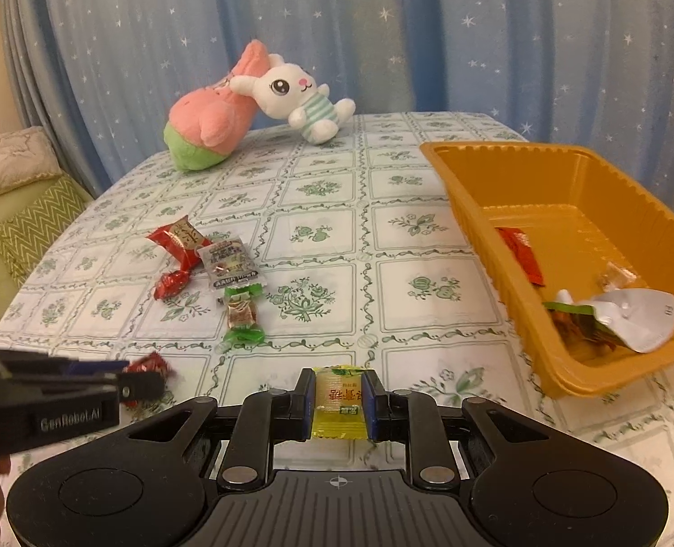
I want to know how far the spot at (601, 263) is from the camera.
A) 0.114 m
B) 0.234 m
B
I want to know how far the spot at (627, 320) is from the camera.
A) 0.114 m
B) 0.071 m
A
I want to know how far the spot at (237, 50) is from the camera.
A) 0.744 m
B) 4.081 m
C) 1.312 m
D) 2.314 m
A
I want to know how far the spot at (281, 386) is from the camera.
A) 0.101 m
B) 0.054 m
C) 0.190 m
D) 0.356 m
C
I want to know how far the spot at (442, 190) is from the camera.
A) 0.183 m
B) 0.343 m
B
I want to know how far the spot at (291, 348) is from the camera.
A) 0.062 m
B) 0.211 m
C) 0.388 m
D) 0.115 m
B
